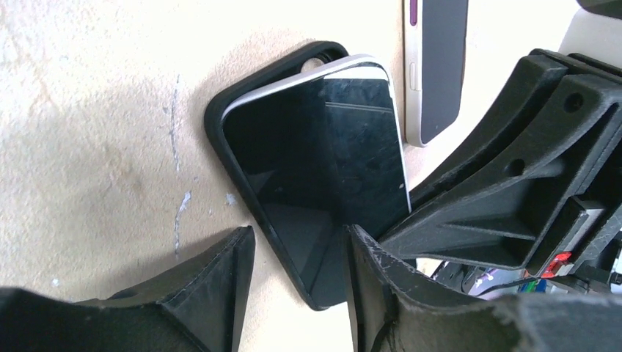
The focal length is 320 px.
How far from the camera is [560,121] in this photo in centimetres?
12.6

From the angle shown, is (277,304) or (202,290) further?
(277,304)

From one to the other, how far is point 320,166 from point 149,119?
7.0 centimetres

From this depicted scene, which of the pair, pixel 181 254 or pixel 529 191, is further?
pixel 529 191

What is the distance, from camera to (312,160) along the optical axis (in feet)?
0.454

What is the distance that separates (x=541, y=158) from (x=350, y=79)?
8.6 centimetres

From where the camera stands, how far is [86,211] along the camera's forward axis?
105 mm

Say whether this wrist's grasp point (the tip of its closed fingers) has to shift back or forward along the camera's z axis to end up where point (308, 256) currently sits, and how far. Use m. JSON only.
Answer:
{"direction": "forward", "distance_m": 0.019}

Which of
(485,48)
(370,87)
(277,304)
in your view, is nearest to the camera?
(370,87)

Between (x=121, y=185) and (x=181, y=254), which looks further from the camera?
(x=181, y=254)

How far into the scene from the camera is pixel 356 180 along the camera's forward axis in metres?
0.151

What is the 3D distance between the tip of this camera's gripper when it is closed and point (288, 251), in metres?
0.018

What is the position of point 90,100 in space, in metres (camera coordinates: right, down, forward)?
(-0.070, -0.024, 0.097)

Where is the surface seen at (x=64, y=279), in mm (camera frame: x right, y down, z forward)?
(-85, 34, 105)

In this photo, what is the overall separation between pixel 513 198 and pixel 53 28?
19.4 centimetres

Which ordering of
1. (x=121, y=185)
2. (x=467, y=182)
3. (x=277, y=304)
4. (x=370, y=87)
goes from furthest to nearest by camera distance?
(x=277, y=304) > (x=467, y=182) > (x=370, y=87) > (x=121, y=185)

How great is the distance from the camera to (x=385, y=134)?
146 millimetres

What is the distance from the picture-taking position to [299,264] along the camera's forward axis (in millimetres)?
168

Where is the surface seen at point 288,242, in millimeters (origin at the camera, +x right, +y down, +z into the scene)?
(-13, 32, 158)

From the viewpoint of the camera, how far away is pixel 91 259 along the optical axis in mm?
109

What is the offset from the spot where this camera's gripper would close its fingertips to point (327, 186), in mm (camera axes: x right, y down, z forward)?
(13, -21, -1)

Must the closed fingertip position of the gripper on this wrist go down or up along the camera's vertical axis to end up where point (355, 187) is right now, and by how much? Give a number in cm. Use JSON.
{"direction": "up", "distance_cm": 2.1}

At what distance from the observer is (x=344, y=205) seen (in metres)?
0.156

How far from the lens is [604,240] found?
14.6 cm

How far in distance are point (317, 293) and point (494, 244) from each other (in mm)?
105

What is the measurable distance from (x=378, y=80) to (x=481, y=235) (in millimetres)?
106

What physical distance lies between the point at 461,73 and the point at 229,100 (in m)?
0.211
